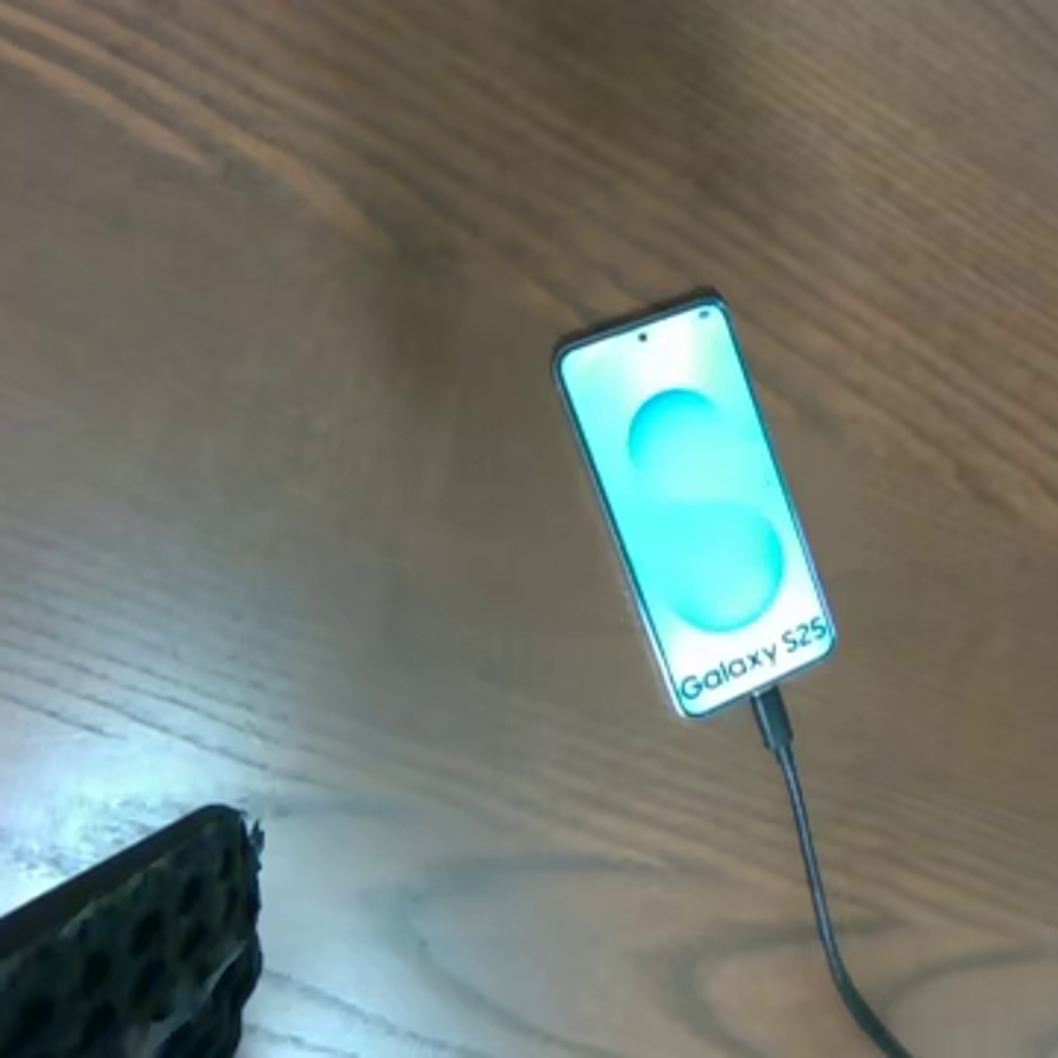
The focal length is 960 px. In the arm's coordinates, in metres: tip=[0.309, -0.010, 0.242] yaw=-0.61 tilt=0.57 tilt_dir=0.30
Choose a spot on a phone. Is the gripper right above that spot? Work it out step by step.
Phone: at (653, 377)
Where the gripper would land: (400, 618)
Error right in the picture ≈ 0.088 m
Error up in the picture ≈ 0.086 m
Picture right, in the arm's axes = (cos(yaw), sin(yaw)) = (cos(-0.61), sin(-0.61)) = (0.820, -0.573)
Picture up, in the arm's axes = (-sin(yaw), cos(yaw)) = (0.573, 0.820)
Move = error right · picture right + error up · picture up = 0.088 · (0.820, -0.573) + 0.086 · (0.573, 0.820) = (0.121, 0.020) m
Target = tip + move = (0.309, -0.010) + (0.121, 0.020) = (0.430, 0.010) m
Distance to move = √(0.121² + 0.020²) = 0.123 m
Lined up (within 0.02 m)? 0.123 ≥ 0.02, so no
